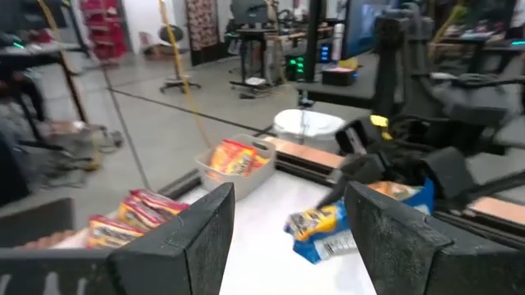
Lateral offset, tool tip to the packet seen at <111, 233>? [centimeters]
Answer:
Left 25.9 cm
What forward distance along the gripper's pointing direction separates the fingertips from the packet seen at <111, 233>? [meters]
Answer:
About 0.259 m
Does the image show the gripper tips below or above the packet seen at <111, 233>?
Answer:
Above
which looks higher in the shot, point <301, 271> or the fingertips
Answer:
The fingertips
